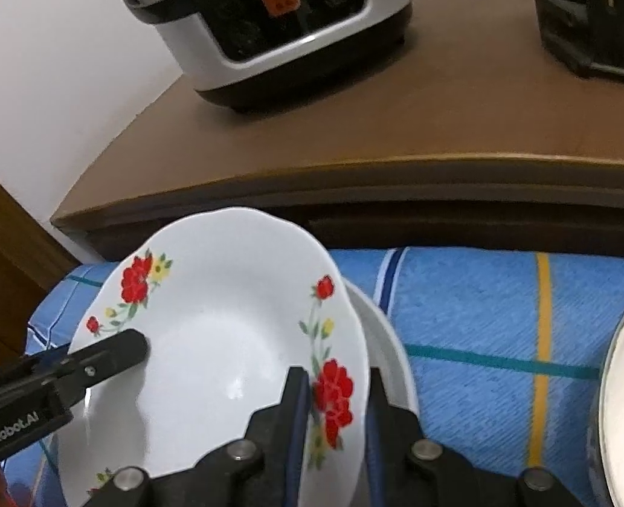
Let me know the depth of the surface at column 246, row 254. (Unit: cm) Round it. Roughly 16 centimetres.
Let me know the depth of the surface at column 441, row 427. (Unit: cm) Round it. Roughly 13 centimetres.
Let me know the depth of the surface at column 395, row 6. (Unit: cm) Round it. Roughly 22 centimetres.
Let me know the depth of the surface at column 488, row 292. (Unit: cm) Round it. Roughly 16 centimetres.
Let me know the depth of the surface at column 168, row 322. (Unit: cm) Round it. Roughly 18 centimetres.
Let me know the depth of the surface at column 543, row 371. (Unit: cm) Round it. Roughly 12 centimetres.
